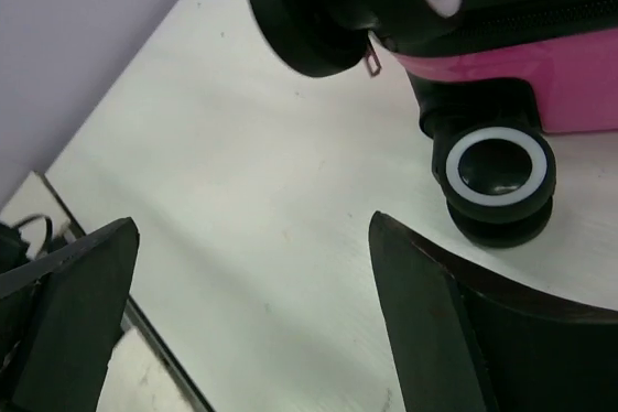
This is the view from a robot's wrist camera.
[request] From the middle of the image, which direction, right or left, should a sideways sweep go so that it reaches the border having never met the wheel near (497,173)?
[reply] left
[request] If y counts upward from the bottom of the image, does min(y of the pink shell near (552,85), y of the wheel near (497,173)) equal the y of the pink shell near (552,85)?
[reply] no
